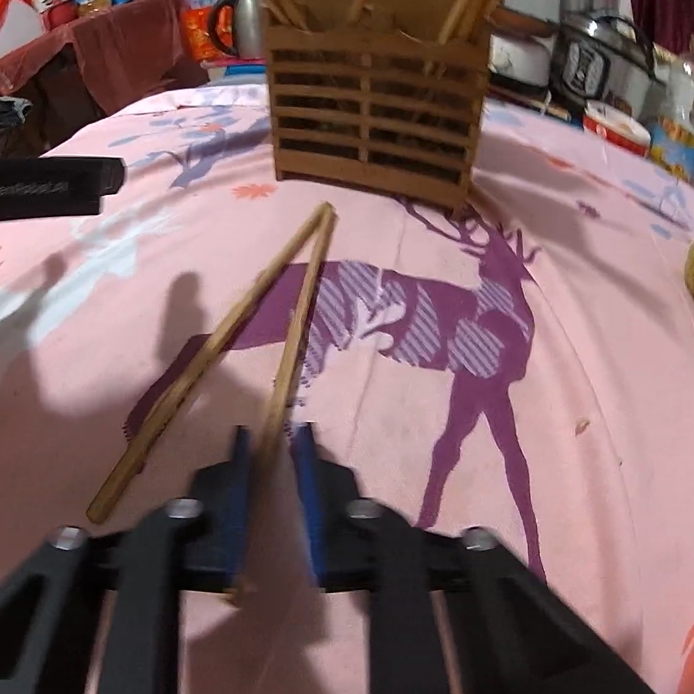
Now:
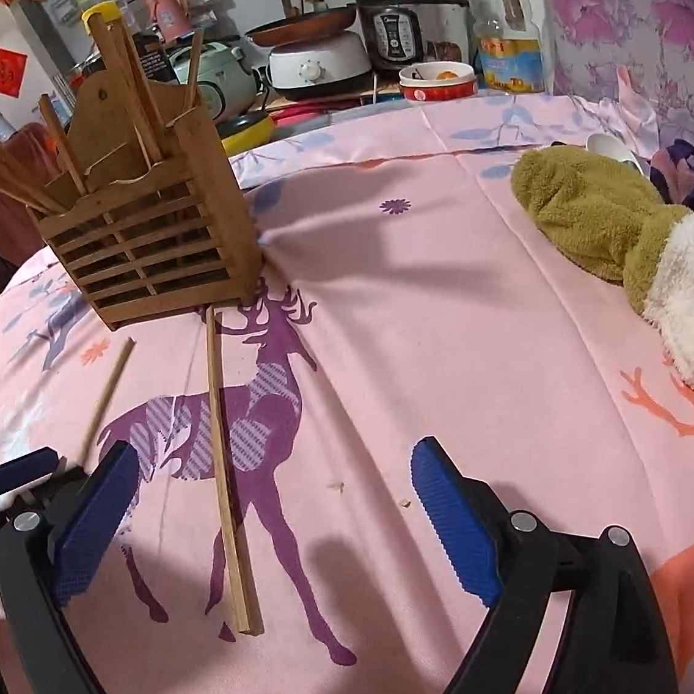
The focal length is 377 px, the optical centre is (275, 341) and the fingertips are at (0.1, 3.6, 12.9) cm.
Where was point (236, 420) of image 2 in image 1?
[462, 318]
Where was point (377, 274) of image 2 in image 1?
[581, 255]
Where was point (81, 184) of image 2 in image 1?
[357, 13]
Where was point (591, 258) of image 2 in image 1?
out of view
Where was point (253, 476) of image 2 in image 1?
[485, 384]
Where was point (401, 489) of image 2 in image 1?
[619, 445]
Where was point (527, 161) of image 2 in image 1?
out of view
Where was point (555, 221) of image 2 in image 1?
out of view
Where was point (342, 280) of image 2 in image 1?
[552, 243]
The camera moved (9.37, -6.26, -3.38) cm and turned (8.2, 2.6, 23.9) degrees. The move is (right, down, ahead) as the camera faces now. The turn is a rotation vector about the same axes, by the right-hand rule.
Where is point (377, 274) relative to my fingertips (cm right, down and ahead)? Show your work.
Match in image 1: (581, 255)
Lens distortion: too large to triangulate
Estimated depth ≈ 23.7 cm
Right of the camera ≈ 6.6 cm
Down from the camera ≈ -4.4 cm
Offset = (right, down, depth) − fingertips = (6.6, -4.4, 23.7) − (0.1, 3.6, 12.9) = (6.5, -8.0, 10.8) cm
Between the fingers? no
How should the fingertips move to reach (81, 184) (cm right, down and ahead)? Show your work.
Match in image 1: (357, 13)
Lens distortion: too large to triangulate
Estimated depth ≈ 21.3 cm
Right of the camera ≈ -13.1 cm
Down from the camera ≈ -10.6 cm
Offset = (right, down, depth) − fingertips = (-13.1, -10.6, 21.3) − (0.1, 3.6, 12.9) = (-13.2, -14.2, 8.4) cm
Between the fingers? no
